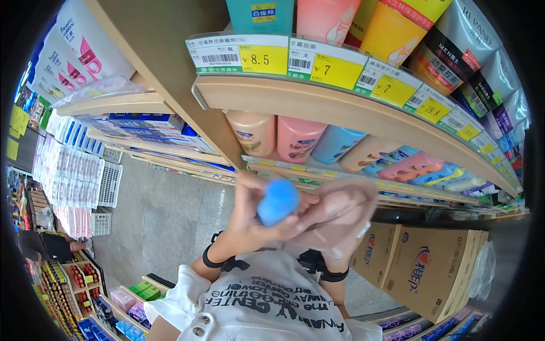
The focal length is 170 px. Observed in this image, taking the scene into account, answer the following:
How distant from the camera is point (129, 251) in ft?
4.121

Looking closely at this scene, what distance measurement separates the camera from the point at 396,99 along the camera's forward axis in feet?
0.363

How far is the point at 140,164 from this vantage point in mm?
1394

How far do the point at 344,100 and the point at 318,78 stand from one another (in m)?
0.027

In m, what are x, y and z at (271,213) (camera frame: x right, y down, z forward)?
(0.000, 0.044, 0.167)

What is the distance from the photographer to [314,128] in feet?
0.847

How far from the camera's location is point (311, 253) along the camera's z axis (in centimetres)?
28.5

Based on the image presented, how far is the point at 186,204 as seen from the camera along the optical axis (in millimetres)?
1327

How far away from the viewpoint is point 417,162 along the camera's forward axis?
0.266m

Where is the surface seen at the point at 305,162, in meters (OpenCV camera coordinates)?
(0.088, -0.015, 0.439)

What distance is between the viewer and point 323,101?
0.127 m

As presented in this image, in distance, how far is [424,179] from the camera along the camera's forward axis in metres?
0.342

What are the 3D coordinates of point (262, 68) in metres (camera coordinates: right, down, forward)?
(-0.006, -0.077, 0.120)
